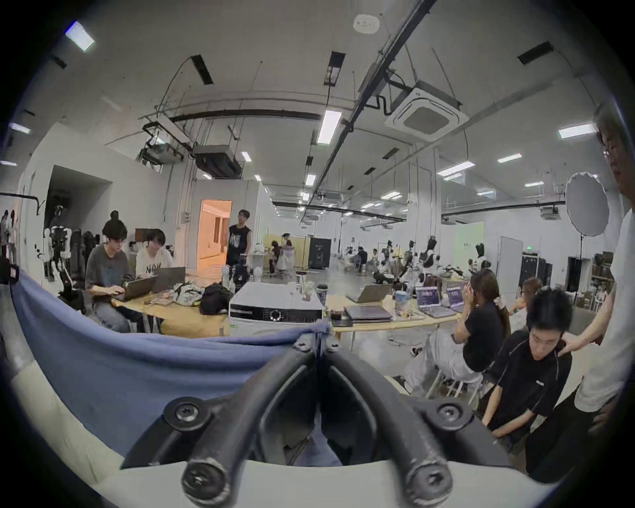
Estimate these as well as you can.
closest to cam between the surface at (331, 117) and the surface at (400, 260)?
the surface at (331, 117)

closest to cam between the surface at (352, 261) and the surface at (447, 269)?
the surface at (447, 269)

closest to cam between the surface at (438, 165) and the surface at (359, 121)?
the surface at (359, 121)

